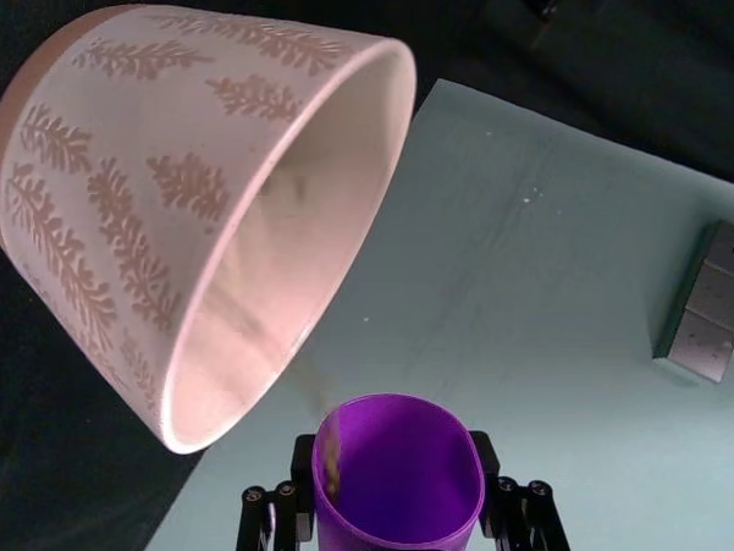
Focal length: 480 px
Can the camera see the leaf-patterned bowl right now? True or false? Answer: true
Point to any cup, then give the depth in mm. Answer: <396, 475>, 164 mm
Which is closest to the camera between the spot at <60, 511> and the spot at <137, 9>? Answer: the spot at <137, 9>
